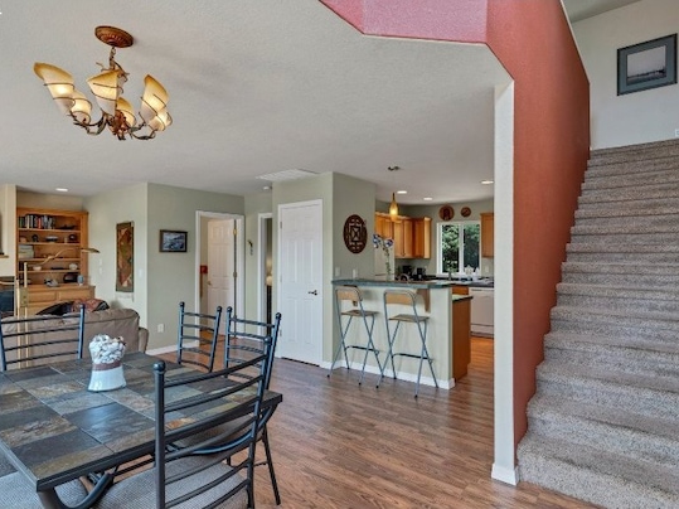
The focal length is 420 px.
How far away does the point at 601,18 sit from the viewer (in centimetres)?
590

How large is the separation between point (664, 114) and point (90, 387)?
689 centimetres

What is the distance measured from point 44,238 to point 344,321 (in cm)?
518

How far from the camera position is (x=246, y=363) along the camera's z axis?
1.54m

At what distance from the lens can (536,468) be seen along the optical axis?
237 centimetres

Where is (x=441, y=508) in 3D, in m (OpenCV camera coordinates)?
(0.53, 1.31, 2.16)

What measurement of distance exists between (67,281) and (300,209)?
14.0 feet

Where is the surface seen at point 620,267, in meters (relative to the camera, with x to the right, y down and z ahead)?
(2.30, 0.11, 3.40)

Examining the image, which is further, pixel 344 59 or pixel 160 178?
pixel 160 178

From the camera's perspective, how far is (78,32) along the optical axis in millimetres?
1926

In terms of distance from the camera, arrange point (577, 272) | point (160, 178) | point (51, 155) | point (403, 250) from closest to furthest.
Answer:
point (577, 272), point (51, 155), point (160, 178), point (403, 250)

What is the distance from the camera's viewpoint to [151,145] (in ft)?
12.7

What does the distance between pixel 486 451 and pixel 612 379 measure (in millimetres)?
920

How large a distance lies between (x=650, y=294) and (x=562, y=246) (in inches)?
30.4

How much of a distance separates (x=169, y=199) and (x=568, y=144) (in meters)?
4.98

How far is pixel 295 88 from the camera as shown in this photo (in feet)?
8.29

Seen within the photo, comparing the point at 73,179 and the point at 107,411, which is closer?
the point at 107,411

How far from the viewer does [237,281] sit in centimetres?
681

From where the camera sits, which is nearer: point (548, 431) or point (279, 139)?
point (548, 431)

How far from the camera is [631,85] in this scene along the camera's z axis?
18.6ft

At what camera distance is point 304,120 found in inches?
122

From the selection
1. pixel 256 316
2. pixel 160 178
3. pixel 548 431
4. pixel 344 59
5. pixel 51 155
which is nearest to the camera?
pixel 344 59

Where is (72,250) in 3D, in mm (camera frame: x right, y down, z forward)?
(-4361, -72, 6910)
